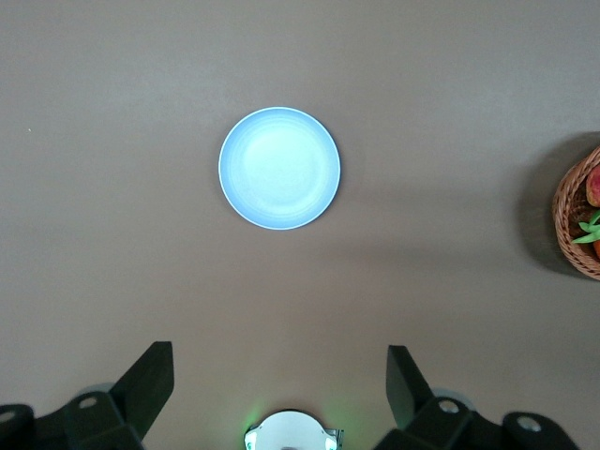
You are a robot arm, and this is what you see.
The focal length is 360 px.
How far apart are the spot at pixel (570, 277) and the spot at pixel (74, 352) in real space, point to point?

roughly 95.6 centimeters

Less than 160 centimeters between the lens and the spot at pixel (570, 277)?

Yes.

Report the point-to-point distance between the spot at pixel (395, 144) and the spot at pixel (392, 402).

The distance is about 52.4 centimeters.

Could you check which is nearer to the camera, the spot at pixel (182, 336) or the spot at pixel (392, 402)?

It's the spot at pixel (392, 402).

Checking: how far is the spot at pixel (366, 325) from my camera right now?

It's roughly 68.5 centimeters from the lens.

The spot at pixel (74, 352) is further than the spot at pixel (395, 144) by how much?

Just about 11.5 centimeters.

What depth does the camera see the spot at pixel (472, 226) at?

63.4 centimeters from the camera.

